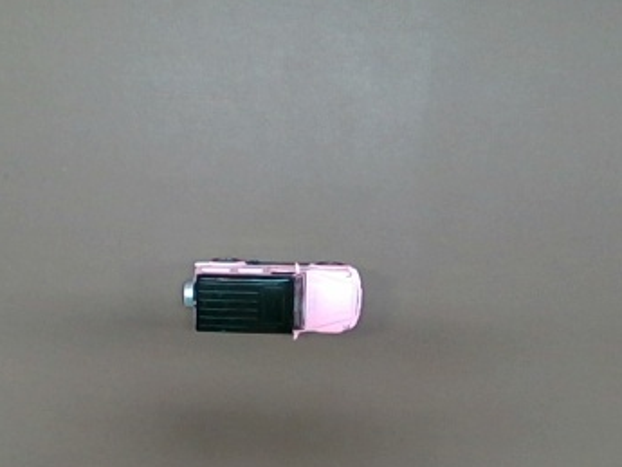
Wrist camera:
A string stretched from pixel [229, 325] to pixel [446, 128] would measure 0.216 m.
Pixel [273, 379] sits 0.554 m from the camera.
Pixel [568, 110] has a depth from the camera of 0.535 m.
The estimated depth of pixel [208, 112] from the camera is 0.530 m.
The distance between the lens and pixel [45, 375] is 0.544 m.
Going straight from pixel [273, 379] to pixel [45, 375] covers 0.184 m.
The range from the camera to pixel [229, 325] is 0.505 m.
